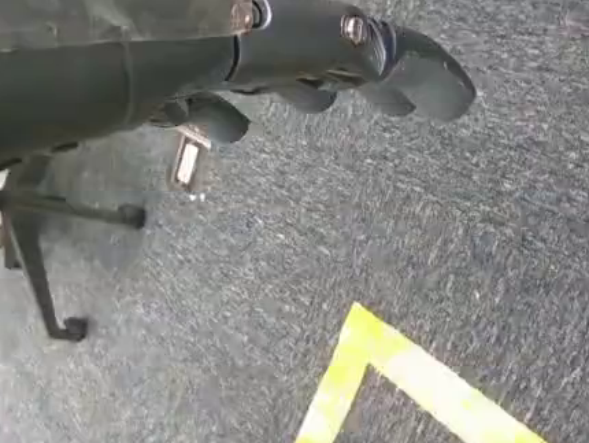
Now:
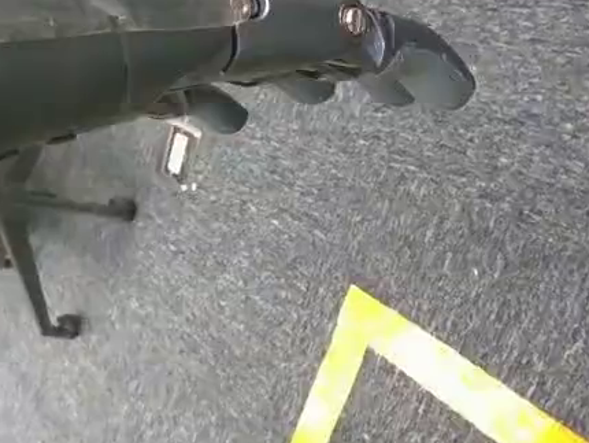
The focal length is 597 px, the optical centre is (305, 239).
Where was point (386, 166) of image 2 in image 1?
[392, 186]
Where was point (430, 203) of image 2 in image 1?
[435, 225]
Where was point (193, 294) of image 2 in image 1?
[198, 303]
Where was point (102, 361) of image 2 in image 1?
[106, 365]
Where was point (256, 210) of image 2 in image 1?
[263, 223]
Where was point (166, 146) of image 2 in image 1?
[176, 155]
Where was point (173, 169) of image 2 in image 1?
[182, 178]
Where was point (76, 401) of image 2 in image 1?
[79, 404]
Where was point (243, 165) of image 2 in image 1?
[251, 178]
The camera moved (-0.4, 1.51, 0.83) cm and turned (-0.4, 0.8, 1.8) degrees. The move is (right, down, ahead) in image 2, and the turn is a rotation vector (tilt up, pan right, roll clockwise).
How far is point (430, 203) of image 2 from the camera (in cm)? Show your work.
Match in image 1: (435, 225)
Lens distortion: small
With the camera's turn undone = (435, 225) rotated by (0.4, -0.8, -1.8) degrees = (426, 217)
Shift in y = 217 - 203 = 14 px
Pixels from centre = 217 - 239 = -22 px
Depth = (focal length · move down - pixels from centre · move ahead) / shift = (597 · 1.51 - (-22) · 0.83) / 14 = (901.47 - (-18.26)) / 14 = 919.73 / 14 = 65.7 cm
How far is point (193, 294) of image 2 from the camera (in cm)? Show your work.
Match in image 1: (198, 303)
Lens distortion: small
With the camera's turn undone = (198, 303) rotated by (0.4, -0.8, -1.8) degrees = (191, 302)
Shift in y = 302 - 294 = 8 px, too small to triangulate
Estimated depth ≈ 93.6 cm
